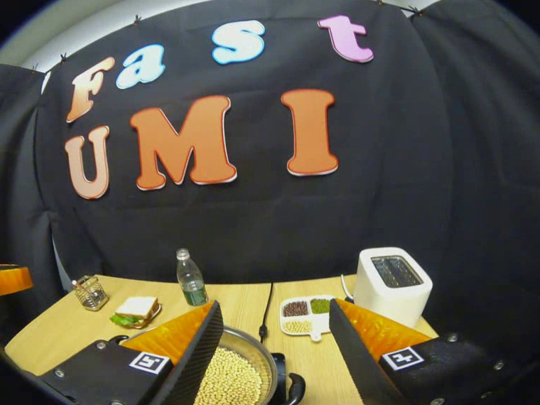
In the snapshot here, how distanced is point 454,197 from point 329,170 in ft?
1.69

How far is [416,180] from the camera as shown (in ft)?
2.12

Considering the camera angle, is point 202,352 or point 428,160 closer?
point 202,352

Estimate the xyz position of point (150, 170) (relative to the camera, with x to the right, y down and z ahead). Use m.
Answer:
(-0.384, -0.116, 0.651)

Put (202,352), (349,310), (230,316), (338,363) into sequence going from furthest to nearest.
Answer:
(230,316) → (338,363) → (349,310) → (202,352)

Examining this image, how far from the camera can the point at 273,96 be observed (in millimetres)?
599

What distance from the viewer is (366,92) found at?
1.930ft

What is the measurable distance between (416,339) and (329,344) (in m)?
0.41

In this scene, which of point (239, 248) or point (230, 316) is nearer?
point (230, 316)

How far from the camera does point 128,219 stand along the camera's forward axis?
2.285 feet

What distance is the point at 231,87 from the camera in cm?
59.0

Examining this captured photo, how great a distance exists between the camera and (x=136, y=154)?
0.64m

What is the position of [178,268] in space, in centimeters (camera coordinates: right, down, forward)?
(-22.1, 18.2, 49.7)

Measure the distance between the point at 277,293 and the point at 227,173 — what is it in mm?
429

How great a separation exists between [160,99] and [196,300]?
680 millimetres

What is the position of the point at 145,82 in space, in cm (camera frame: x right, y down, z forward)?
(-42.1, -45.9, 57.7)

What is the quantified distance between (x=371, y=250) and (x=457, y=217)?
46.7 centimetres

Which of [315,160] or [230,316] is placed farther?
[315,160]

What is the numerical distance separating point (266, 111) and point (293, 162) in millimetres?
187

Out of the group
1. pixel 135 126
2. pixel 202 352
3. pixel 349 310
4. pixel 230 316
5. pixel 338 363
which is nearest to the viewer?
pixel 202 352

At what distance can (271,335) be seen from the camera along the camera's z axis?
43.9cm

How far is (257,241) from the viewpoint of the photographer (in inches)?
28.15

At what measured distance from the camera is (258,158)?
25.58 inches
